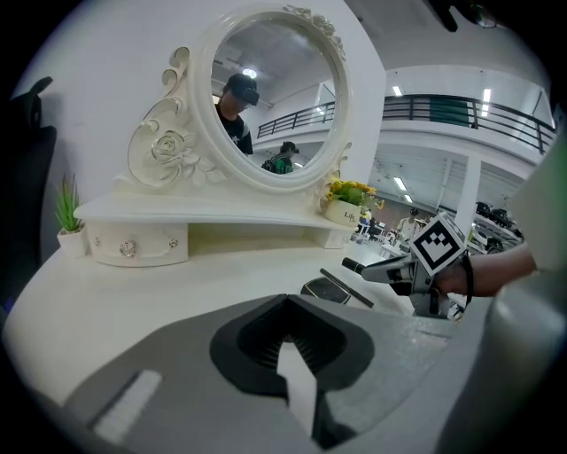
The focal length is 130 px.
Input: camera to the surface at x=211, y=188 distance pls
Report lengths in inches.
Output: 10.7 in
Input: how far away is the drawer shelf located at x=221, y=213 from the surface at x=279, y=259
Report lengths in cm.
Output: 16.2 cm
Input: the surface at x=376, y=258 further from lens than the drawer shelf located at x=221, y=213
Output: Yes
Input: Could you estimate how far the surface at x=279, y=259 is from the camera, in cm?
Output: 30.1 cm
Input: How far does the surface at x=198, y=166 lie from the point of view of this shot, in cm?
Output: 23.9 cm
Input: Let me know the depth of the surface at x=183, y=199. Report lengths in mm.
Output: 239 mm
